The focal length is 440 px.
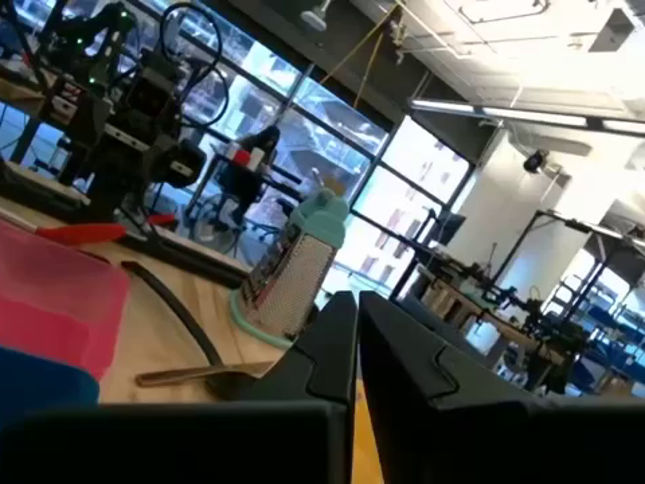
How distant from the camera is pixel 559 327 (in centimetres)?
333.6

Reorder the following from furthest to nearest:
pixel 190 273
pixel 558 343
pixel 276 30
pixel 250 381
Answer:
pixel 276 30 → pixel 558 343 → pixel 190 273 → pixel 250 381

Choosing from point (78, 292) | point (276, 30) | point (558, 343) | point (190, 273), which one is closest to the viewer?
point (78, 292)

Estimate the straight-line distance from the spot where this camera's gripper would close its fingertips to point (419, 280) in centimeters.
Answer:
431.0

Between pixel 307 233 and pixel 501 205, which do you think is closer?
pixel 307 233

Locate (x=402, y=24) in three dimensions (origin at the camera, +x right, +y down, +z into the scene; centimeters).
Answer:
(82.7, -224.5, 449.2)

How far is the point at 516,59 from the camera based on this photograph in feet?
12.769

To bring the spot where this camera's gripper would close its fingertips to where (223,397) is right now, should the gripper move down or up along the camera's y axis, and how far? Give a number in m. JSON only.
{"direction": "down", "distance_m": 0.147}

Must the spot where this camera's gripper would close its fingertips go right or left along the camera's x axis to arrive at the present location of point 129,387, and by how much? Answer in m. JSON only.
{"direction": "left", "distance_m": 0.189}

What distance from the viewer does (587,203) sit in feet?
13.809

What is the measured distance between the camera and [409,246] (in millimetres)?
5080

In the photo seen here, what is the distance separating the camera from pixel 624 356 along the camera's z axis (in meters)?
4.468

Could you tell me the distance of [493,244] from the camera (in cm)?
461.1

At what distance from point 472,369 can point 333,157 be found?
480.4 centimetres

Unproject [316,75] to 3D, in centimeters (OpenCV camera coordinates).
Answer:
(-6.4, -173.7, 456.2)

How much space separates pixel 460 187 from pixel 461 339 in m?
2.359

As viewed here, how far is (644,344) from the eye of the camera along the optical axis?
442.8 cm

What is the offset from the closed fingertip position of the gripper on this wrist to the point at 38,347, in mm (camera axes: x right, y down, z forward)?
(-262, 76, 275)

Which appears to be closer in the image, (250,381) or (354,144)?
(250,381)

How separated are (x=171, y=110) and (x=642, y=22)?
262.5cm

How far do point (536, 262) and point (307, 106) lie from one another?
272.8cm

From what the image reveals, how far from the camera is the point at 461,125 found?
5.057 metres

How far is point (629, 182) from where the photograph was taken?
414.4 cm

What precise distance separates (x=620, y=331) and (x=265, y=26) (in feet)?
15.772

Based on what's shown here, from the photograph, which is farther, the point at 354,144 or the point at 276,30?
the point at 354,144

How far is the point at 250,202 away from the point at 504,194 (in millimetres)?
2780

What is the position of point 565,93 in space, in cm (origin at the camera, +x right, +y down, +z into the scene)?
(217.1, -133.0, 388.0)
